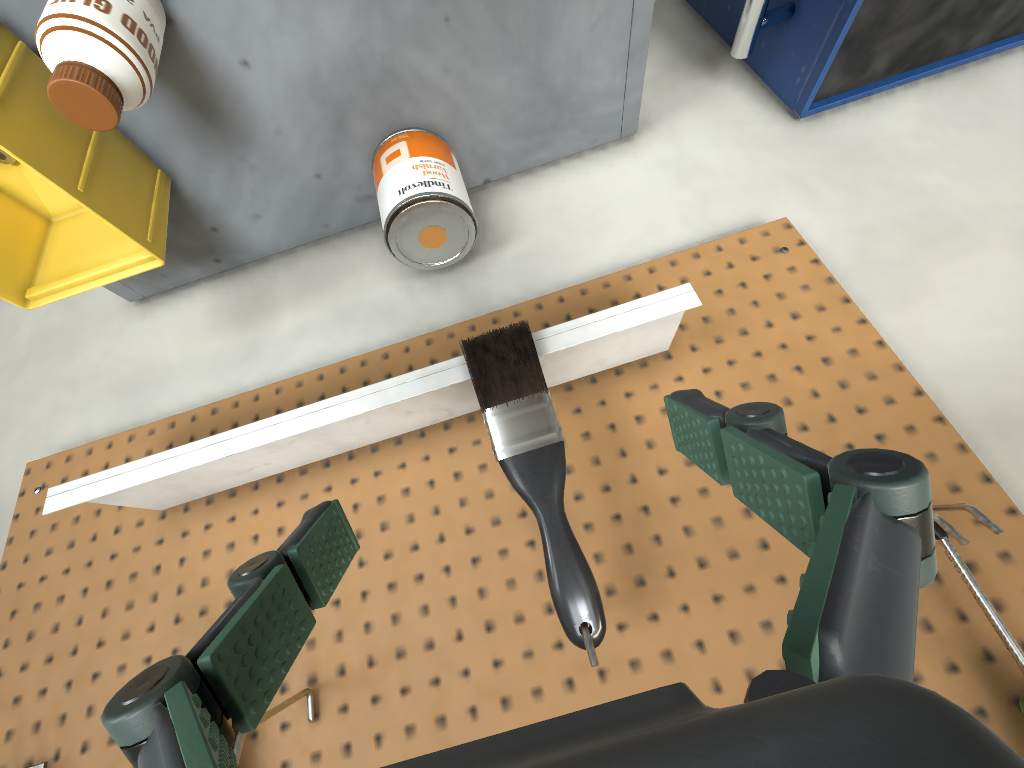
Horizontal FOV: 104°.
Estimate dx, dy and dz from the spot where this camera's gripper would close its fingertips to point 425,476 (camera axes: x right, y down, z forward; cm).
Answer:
(-8.0, 5.1, 21.6)

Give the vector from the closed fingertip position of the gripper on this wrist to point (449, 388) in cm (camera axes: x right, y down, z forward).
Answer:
(-5.1, -3.3, 17.6)

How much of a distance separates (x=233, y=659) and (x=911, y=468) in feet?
0.522

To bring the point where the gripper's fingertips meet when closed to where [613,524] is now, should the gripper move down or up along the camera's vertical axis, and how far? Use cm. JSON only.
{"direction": "down", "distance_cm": 8.2}

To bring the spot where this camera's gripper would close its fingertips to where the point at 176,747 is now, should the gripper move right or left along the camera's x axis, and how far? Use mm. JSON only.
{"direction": "left", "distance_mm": 59}

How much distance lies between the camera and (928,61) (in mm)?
500

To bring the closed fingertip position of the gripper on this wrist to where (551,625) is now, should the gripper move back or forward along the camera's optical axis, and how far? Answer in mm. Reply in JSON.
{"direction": "forward", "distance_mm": 152}

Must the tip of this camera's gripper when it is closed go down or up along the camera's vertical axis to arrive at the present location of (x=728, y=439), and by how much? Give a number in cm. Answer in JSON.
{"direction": "up", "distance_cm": 2.1}

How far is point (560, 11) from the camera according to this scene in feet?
1.327

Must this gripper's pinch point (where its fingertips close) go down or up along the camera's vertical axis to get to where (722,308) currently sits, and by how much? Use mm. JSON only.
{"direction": "up", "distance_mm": 113}

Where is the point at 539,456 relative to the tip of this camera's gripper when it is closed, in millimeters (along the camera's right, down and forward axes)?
(21, 13, 110)

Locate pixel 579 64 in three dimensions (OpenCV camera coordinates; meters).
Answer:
(0.076, -0.360, 0.452)

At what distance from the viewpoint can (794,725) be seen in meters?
0.034

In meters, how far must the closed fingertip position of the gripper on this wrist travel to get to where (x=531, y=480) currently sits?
0.113

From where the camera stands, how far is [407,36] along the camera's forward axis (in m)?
0.389

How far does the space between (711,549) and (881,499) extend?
0.919 feet

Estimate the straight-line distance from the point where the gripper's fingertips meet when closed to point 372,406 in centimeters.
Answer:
17.9

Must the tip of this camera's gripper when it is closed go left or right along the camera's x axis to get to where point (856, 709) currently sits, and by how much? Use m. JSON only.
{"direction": "right", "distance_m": 0.031}

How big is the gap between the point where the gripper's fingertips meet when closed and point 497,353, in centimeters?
14.4

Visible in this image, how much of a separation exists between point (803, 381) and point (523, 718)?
0.363m
